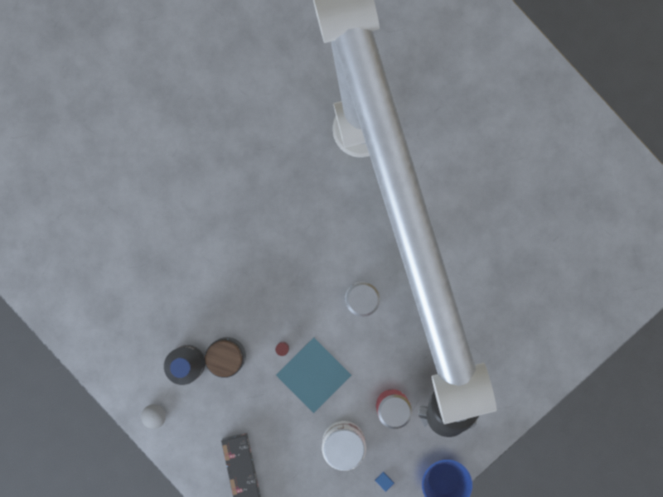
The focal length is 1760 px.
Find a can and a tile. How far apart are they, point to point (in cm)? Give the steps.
Can: pixel (394, 408), depth ~ 271.3 cm
Tile: pixel (313, 374), depth ~ 284.4 cm
Gap in the image plane ~ 13.2 cm
Depth gap = 284.4 - 271.3 = 13.1 cm
Distance = sqrt(gap in the image plane**2 + depth gap**2) = sqrt(13.2**2 + 13.1**2) = 18.6 cm
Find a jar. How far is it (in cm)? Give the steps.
Location: (225, 357)
Opposite edges: (210, 371), (239, 342)
Apparent span = sqrt((239 - 210)**2 + (371 - 342)**2) = 41 px
Physical span ~ 6.5 cm
Distance = focal length * physical span / apparent span = 1760 * 6.5 / 41 = 279.0 cm
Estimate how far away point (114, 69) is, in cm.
285.2
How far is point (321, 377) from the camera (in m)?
2.84
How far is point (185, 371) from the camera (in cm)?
270.2
